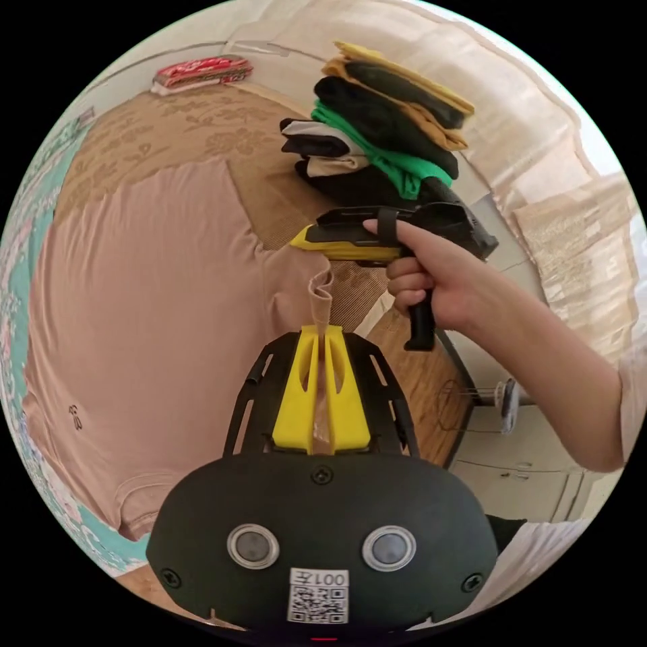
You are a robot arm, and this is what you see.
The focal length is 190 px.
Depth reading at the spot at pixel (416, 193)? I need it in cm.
37.7

